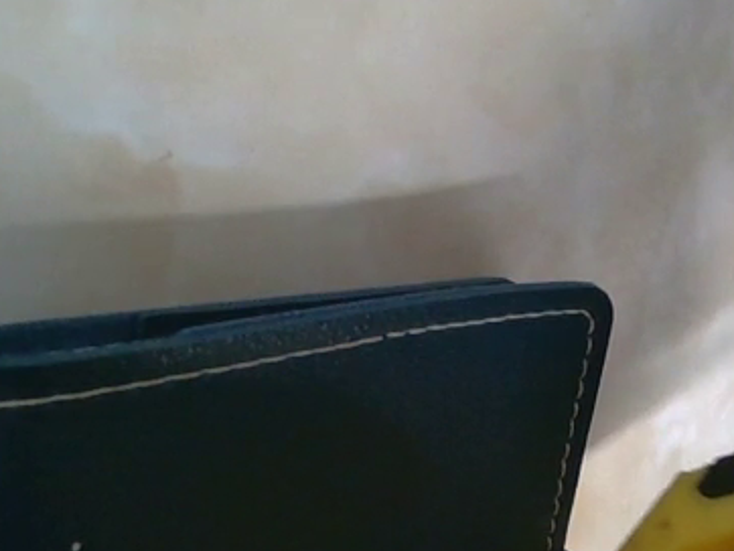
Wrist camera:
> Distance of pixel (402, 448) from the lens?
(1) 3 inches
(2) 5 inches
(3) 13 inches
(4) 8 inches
(1)
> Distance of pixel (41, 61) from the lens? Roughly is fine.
3 inches
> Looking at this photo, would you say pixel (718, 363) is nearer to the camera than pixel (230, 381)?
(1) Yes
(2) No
(2)
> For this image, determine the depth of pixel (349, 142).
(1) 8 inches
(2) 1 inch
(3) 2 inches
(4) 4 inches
(4)
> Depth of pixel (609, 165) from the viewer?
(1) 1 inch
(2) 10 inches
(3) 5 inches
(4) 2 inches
(3)
